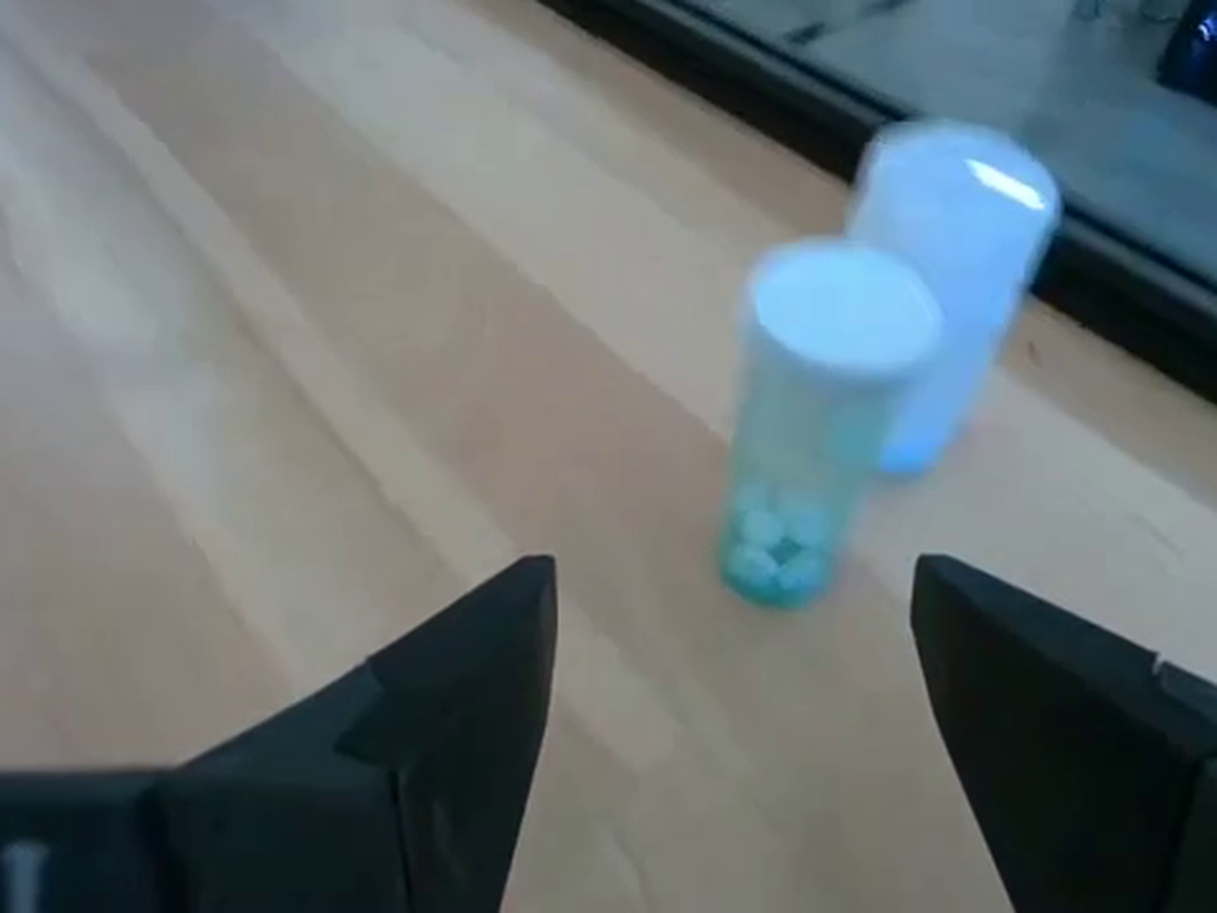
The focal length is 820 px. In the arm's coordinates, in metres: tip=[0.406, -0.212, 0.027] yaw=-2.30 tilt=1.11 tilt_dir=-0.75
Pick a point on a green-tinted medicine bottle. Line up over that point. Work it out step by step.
Green-tinted medicine bottle: at (815, 422)
Going straight down, the gripper lands at: (730, 710)
Error right in the picture ≈ 0.008 m
Error up in the picture ≈ 0.019 m
Picture right, in the arm's axes = (cos(yaw), sin(yaw)) = (cos(-2.30), sin(-2.30)) = (-0.666, -0.746)
Picture up, in the arm's axes = (-sin(yaw), cos(yaw)) = (0.746, -0.666)
Move = error right × picture right + error up × picture up = 0.008 × (-0.666, -0.746) + 0.019 × (0.746, -0.666) = (0.009, -0.019) m
Target = tip + move = (0.406, -0.212) + (0.009, -0.019) = (0.415, -0.231) m
Distance to move = √(0.009² + (-0.019)²) = 0.021 m
Already lined up (within 0.02 m)? 0.021 ≥ 0.02, so no
